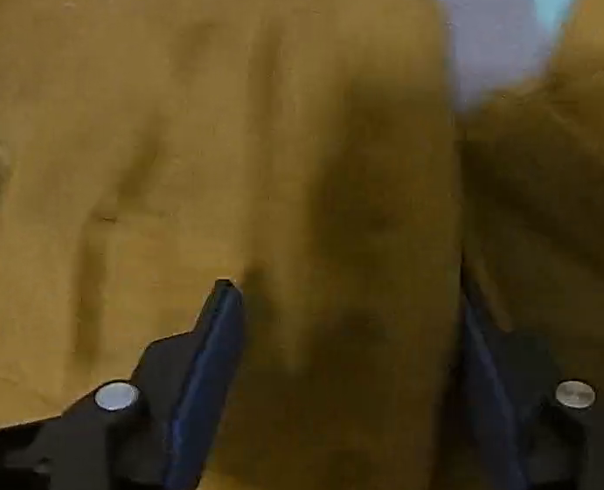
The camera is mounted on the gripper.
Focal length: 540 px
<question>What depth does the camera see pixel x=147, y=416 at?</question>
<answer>Relative to the camera, pixel x=147, y=416 sits at a depth of 81 millimetres.</answer>
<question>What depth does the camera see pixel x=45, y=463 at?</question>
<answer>Relative to the camera, pixel x=45, y=463 sits at a depth of 68 millimetres.</answer>
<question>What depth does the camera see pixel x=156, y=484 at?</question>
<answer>Relative to the camera, pixel x=156, y=484 sits at a depth of 68 millimetres.</answer>
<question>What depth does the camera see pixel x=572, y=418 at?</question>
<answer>Relative to the camera, pixel x=572, y=418 sits at a depth of 71 millimetres.</answer>
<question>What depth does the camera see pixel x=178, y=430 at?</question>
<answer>Relative to the camera, pixel x=178, y=430 sits at a depth of 77 millimetres.</answer>
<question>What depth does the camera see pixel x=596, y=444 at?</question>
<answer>Relative to the camera, pixel x=596, y=444 sits at a depth of 66 millimetres.</answer>
